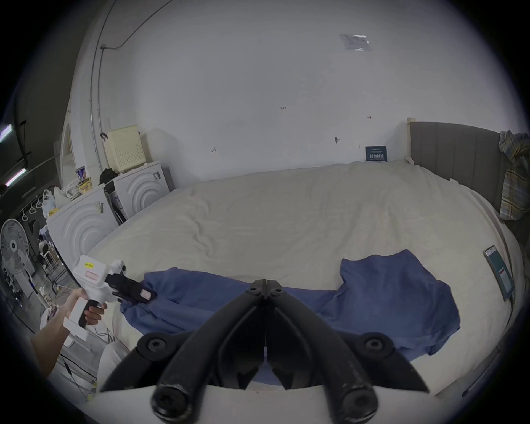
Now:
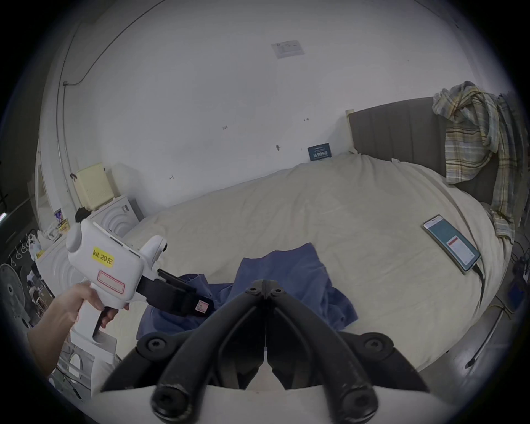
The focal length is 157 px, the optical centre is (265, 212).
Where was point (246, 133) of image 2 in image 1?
[305, 117]
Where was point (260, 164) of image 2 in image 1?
[314, 153]
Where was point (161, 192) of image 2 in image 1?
[199, 165]
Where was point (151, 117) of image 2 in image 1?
[200, 84]
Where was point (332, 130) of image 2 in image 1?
[391, 134]
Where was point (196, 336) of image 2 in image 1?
on the gripper
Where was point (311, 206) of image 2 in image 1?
[392, 210]
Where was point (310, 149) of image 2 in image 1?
[367, 148]
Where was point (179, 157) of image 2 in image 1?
[226, 130]
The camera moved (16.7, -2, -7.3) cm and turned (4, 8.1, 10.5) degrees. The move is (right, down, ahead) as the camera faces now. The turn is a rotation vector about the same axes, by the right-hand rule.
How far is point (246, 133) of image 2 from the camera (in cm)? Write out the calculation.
In image 1: (305, 117)
Lens distortion: too large to triangulate
Depth: about 108.8 cm
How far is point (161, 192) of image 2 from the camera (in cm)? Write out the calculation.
In image 1: (199, 165)
Lens distortion: too large to triangulate
Depth: about 132.7 cm
